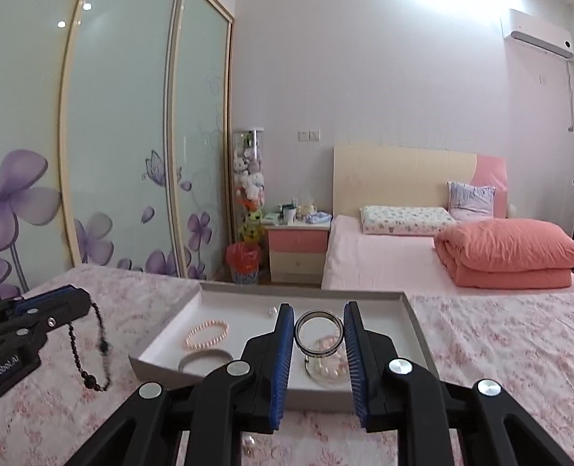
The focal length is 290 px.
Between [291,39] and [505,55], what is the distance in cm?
192.3

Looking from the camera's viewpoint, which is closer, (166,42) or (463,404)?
(463,404)

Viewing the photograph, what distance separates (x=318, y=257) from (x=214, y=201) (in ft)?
2.971

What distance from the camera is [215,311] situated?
435 millimetres

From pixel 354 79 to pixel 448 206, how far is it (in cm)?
127.0

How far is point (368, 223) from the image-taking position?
1858mm

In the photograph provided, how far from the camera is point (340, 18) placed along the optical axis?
1.953 metres

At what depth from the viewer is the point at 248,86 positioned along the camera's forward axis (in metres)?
2.258

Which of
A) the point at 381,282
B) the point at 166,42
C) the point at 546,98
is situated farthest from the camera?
the point at 546,98

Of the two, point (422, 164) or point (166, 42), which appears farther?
point (422, 164)

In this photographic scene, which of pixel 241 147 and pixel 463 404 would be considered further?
pixel 241 147

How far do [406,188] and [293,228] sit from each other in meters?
0.936

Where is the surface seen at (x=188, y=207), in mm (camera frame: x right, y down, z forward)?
(-648, -165, 1846)

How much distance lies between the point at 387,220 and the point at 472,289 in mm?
858

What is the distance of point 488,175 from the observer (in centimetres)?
195.2

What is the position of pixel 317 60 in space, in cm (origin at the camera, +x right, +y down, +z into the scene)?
(21.2, -141.5, 209.3)

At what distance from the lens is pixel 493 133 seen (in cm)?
192.2

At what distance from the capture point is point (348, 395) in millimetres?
228

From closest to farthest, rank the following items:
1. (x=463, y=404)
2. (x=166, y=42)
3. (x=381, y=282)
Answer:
(x=463, y=404) < (x=381, y=282) < (x=166, y=42)

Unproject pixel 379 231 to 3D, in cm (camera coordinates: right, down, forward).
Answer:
(59.5, -1.0, 182.2)

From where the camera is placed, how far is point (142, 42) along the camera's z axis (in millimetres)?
1183

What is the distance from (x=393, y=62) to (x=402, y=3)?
2.079ft

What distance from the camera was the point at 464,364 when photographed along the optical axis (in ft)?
0.907
